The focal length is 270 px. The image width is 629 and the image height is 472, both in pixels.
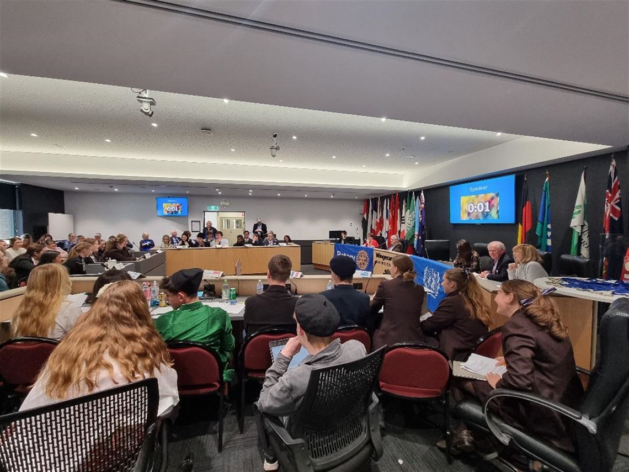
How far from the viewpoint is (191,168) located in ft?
28.5

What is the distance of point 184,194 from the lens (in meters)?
11.1

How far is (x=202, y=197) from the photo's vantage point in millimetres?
11773

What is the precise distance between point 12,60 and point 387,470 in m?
4.08

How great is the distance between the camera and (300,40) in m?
1.95

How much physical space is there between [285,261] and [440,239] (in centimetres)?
817

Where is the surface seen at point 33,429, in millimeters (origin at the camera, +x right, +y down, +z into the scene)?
(-887, 611, 867)

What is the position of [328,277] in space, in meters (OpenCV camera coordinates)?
(0.19, 0.55, 3.62)

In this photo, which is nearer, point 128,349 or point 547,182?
point 128,349

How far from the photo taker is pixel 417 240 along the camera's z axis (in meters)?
9.12

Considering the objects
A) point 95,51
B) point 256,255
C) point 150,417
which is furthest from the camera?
point 256,255

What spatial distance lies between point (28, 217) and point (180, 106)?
28.7 feet

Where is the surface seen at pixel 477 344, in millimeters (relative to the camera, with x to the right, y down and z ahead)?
(1230, 820, 2068)

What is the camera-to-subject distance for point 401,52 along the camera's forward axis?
208 centimetres

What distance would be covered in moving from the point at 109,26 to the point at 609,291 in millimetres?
4282

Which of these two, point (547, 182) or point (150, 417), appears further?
point (547, 182)

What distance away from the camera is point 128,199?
37.0ft

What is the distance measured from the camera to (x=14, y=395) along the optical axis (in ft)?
6.30

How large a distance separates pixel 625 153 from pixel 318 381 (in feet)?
21.0

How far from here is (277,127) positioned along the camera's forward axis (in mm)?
5641

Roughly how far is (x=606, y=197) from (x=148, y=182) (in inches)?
428

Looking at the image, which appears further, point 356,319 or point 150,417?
point 356,319

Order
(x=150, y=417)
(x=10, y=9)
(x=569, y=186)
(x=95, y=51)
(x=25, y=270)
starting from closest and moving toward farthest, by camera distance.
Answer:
(x=150, y=417)
(x=10, y=9)
(x=95, y=51)
(x=25, y=270)
(x=569, y=186)
